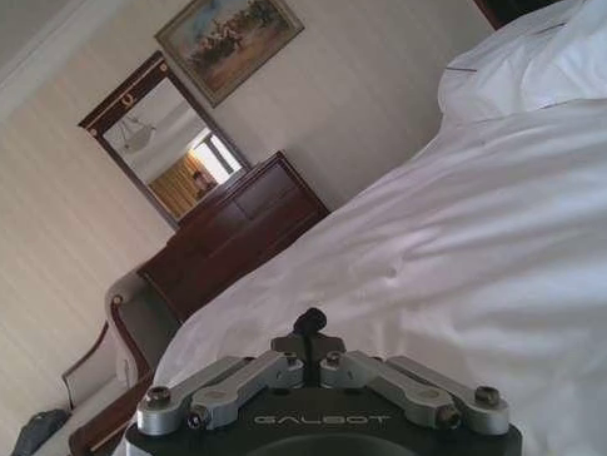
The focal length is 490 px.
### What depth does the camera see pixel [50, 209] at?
It's roughly 11.1 ft from the lens.

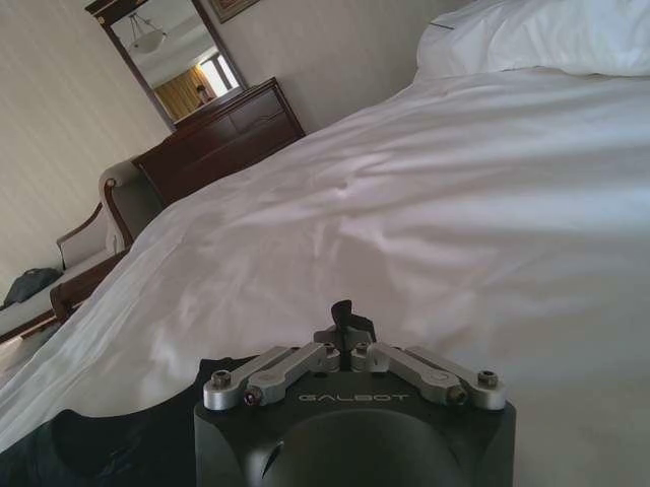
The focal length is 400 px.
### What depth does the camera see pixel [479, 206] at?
It's roughly 1.2 ft from the lens.

